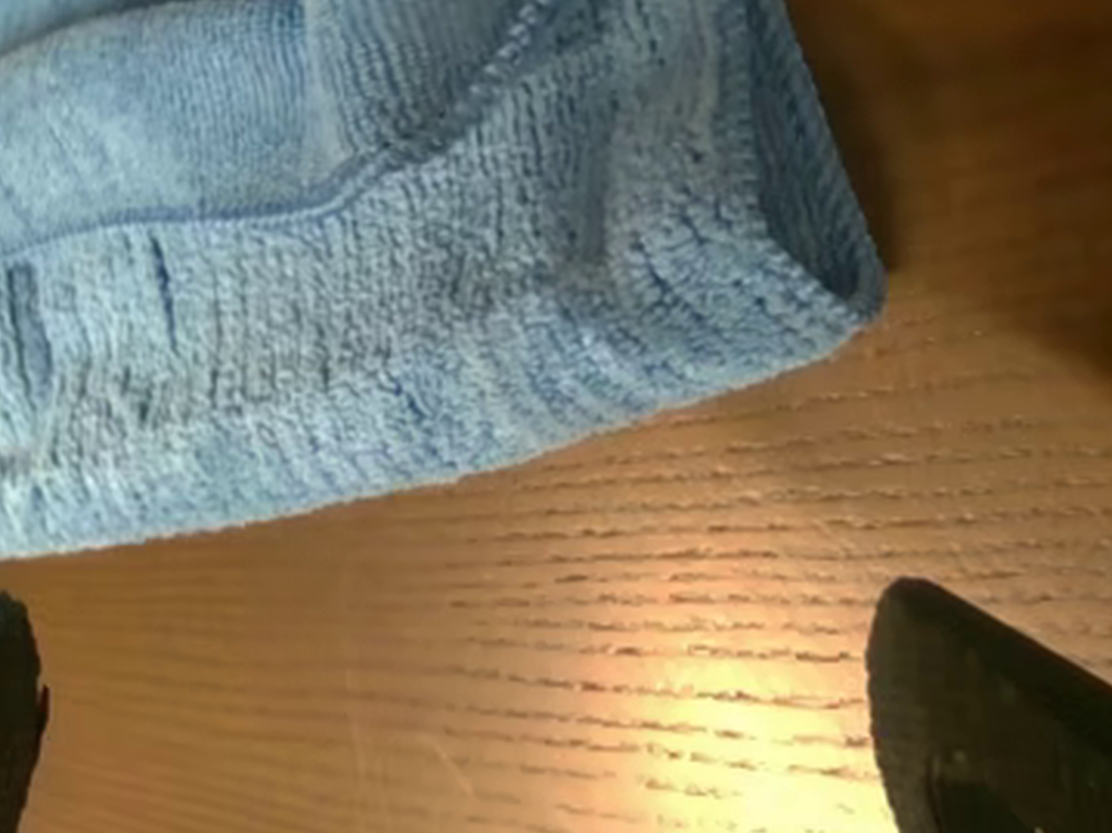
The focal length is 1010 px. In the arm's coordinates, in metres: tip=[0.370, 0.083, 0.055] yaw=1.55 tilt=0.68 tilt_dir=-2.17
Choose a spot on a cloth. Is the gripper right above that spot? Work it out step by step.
Cloth: pixel (398, 75)
Spot straight below the gripper: (686, 508)
Gap right in the picture ≈ -0.031 m
Gap up in the picture ≈ 0.062 m
Picture right, in the arm's axes = (cos(yaw), sin(yaw)) = (cos(1.55), sin(1.55)) = (0.021, 1.000)
Picture up, in the arm's axes = (-sin(yaw), cos(yaw)) = (-1.000, 0.021)
Move = gap right × picture right + gap up × picture up = -0.031 × (0.021, 1.000) + 0.062 × (-1.000, 0.021) = (-0.063, -0.030) m
New position = tip + move = (0.370, 0.083) + (-0.063, -0.030) = (0.307, 0.053) m
Distance to move = √((-0.063)² + (-0.030)²) = 0.070 m
Lined up (within 0.02 m)? 0.070 ≥ 0.02, so no
